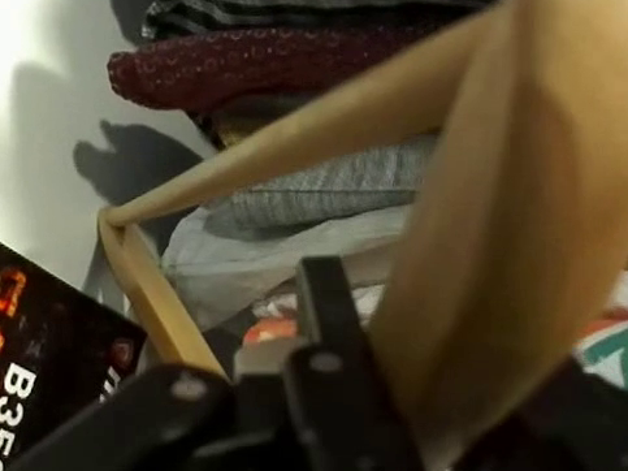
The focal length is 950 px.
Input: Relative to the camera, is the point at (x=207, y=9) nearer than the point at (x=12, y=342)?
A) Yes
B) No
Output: A
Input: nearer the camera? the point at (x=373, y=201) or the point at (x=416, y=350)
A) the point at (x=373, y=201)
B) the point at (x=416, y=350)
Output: B
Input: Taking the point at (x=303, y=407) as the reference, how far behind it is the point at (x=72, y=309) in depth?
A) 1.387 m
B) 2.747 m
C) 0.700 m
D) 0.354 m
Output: D
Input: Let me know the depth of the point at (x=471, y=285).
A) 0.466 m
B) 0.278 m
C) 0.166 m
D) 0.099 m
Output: D
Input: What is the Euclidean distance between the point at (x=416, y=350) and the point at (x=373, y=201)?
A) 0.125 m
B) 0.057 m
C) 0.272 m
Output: C
